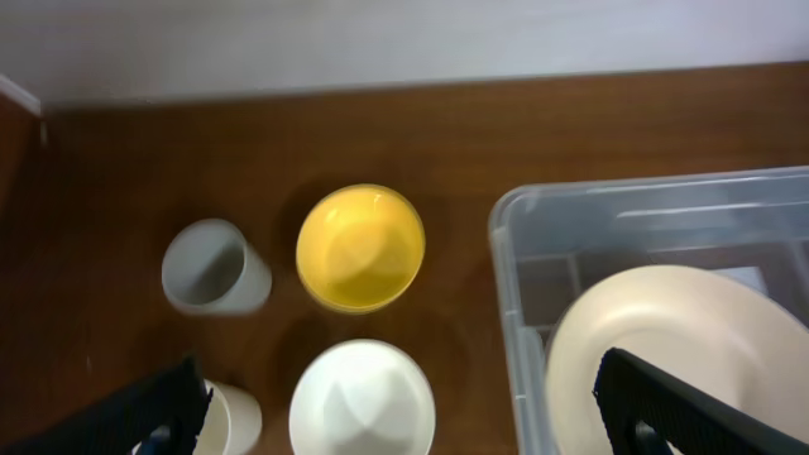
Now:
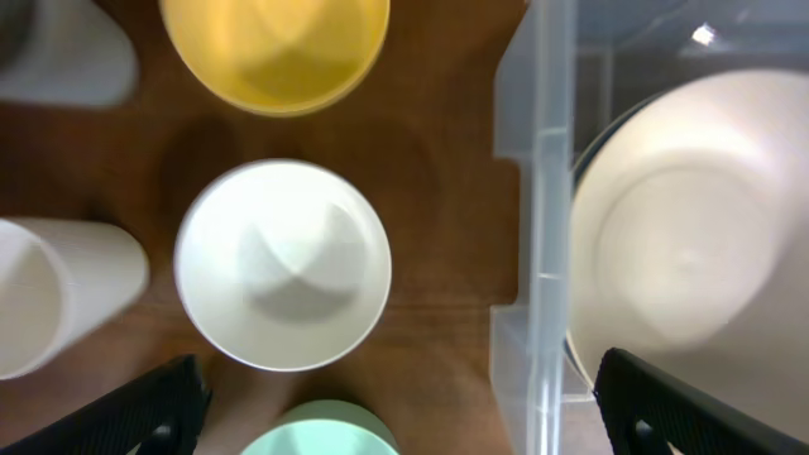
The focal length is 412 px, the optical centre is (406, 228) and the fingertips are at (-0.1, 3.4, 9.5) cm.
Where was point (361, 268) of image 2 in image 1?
[414, 421]
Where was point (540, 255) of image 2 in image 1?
[515, 384]
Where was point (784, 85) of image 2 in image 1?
[683, 272]
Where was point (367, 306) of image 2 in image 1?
[417, 452]
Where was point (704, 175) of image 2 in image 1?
[656, 334]
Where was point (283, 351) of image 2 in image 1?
out of view
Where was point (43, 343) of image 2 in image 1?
out of view
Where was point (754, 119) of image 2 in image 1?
[671, 294]
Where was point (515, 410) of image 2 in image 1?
out of view
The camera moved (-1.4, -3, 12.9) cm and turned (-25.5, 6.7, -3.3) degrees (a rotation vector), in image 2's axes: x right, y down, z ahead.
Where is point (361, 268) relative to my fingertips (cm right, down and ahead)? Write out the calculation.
Same point in image 1: (414, 421)
Lens distortion: small
With the camera's turn undone = (414, 421) rotated by (25.5, -6.7, 3.3) degrees = (361, 224)
Parallax in y = 224 - 268 = -44 px
Pixels from centre = 224 - 228 = -4 px
Depth = (focal length * move down - pixels from centre * move ahead) / parallax = (412 * (-3) - (-4) * 12.9) / (-44) = (-1236 - (-51.6)) / (-44) = -1184.4 / (-44) = 26.9 cm
Right of the camera = (x - centre x) * depth / focal length = (361 - 406) * 26.9 / 412 = -2.9 cm
Down from the camera = (y - centre y) * depth / focal length = (268 - 228) * 26.9 / 412 = 2.6 cm
From the fingertips = (right, down, depth) - fingertips = (-2.9, 2.6, 26.9) - (-0.1, 3.4, 9.5) = (-2.8, -0.8, 17.4) cm
Between the fingers? no
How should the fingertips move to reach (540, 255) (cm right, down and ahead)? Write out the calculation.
Same point in image 1: (515, 384)
Lens distortion: small
With the camera's turn undone = (515, 384) rotated by (25.5, -6.7, 3.3) degrees = (456, 196)
Parallax in x = 456 - 540 = -84 px
Pixels from centre = 456 - 406 = 50 px
Depth = (focal length * move right - pixels from centre * move ahead) / parallax = (412 * (-1.4) - 50 * 12.9) / (-84) = (-576.8 - 645) / (-84) = -1221.8 / (-84) = 14.5 cm
Right of the camera = (x - centre x) * depth / focal length = (540 - 406) * 14.5 / 412 = 4.7 cm
Down from the camera = (y - centre y) * depth / focal length = (255 - 228) * 14.5 / 412 = 1.0 cm
From the fingertips = (right, down, depth) - fingertips = (4.7, 1.0, 14.5) - (-0.1, 3.4, 9.5) = (4.8, -2.4, 5.0) cm
Between the fingers? no
